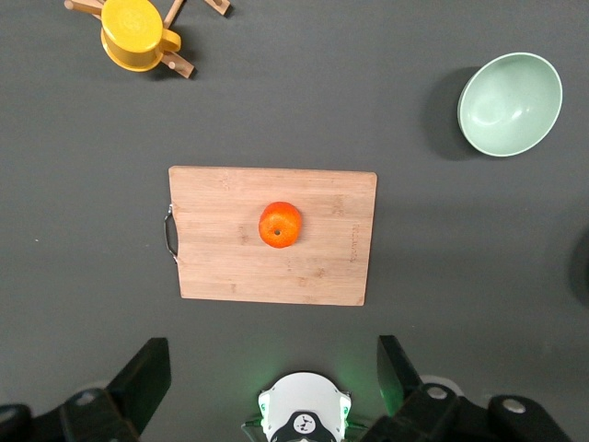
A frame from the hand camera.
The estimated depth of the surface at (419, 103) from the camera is 53 centimeters.
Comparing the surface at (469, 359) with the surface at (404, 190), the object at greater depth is the surface at (469, 359).
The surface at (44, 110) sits 55 centimeters from the camera.
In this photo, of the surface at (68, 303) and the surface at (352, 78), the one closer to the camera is the surface at (352, 78).
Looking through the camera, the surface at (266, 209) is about 56 centimeters away.
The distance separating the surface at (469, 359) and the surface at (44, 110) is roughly 86 centimeters.
